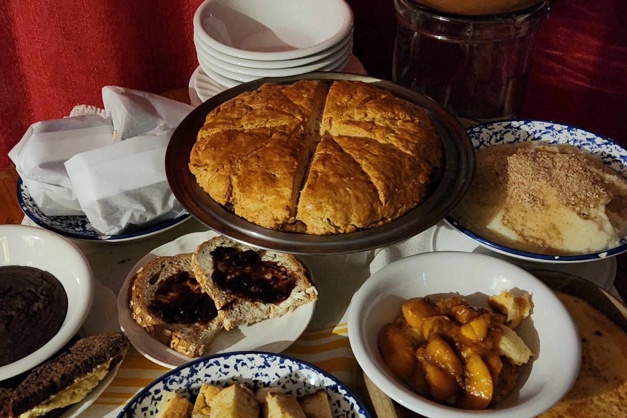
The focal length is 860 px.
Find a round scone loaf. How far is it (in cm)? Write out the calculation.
Position in the image: (317, 157)
Opposite edges: (191, 157), (440, 157)
Size in pixels = 440 - 191 = 249 px
True size ~ 20.3 cm
Distance from the camera = focal length * true size / size in pixels = 860 * 20.3 / 249 = 70.1 cm
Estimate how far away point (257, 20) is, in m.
0.92
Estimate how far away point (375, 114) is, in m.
0.73
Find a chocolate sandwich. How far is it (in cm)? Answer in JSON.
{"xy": [4, 398], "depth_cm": 62.0}
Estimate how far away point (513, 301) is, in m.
0.66
